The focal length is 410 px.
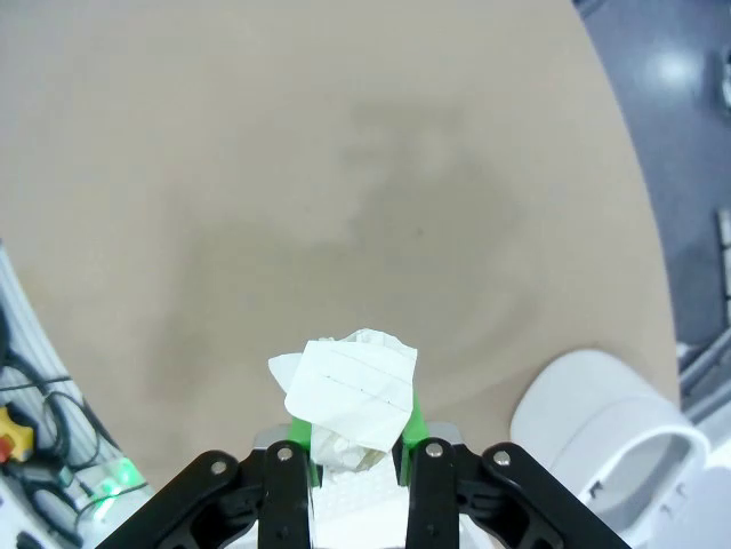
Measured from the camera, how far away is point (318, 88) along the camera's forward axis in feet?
0.94

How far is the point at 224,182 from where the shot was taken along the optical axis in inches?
12.09

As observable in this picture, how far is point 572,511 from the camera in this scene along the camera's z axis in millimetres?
76

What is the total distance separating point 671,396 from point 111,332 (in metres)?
0.59

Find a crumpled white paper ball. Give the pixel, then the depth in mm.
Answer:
[345,388], 117 mm

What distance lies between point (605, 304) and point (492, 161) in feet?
0.56

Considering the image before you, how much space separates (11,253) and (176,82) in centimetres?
25.9

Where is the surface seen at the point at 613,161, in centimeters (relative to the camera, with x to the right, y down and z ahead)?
(21.2, -10.4, 30.0)

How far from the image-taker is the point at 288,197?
12.24 inches

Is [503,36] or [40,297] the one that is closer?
[503,36]

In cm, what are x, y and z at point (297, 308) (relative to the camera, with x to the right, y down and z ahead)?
(-5.5, 2.0, 33.6)

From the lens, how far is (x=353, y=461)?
0.11 m

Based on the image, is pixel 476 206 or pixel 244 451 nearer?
pixel 476 206

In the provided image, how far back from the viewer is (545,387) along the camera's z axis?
0.33 m

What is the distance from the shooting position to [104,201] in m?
0.31

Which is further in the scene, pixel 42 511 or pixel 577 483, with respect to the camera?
pixel 42 511

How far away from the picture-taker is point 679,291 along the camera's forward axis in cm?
126.7

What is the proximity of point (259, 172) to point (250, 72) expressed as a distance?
80mm
